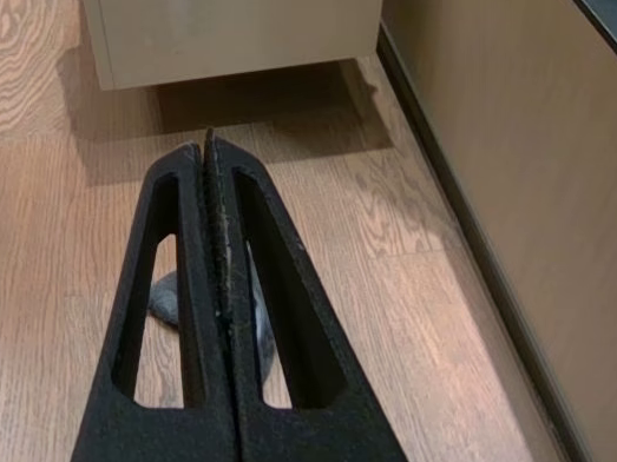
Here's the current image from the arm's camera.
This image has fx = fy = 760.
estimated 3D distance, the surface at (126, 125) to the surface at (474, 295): 53.6 cm
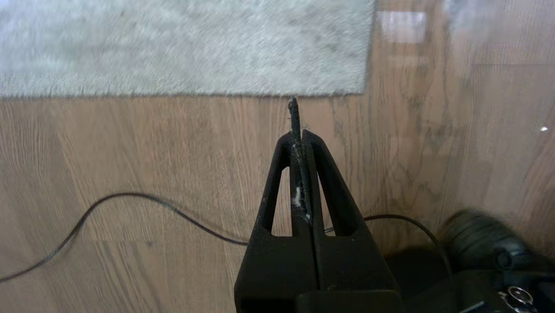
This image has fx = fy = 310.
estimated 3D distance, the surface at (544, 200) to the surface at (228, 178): 53.4 cm
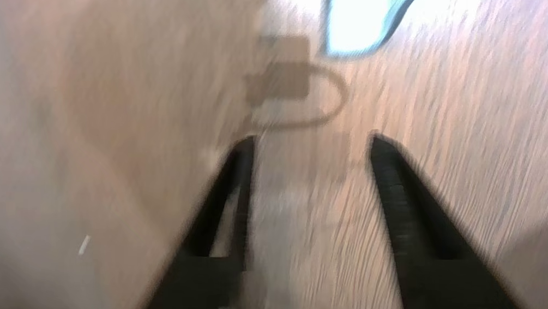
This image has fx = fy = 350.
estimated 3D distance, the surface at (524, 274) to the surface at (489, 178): 13.6 cm
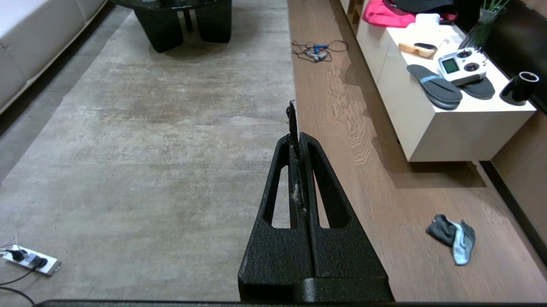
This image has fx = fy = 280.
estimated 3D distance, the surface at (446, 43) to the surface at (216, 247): 138.4 cm
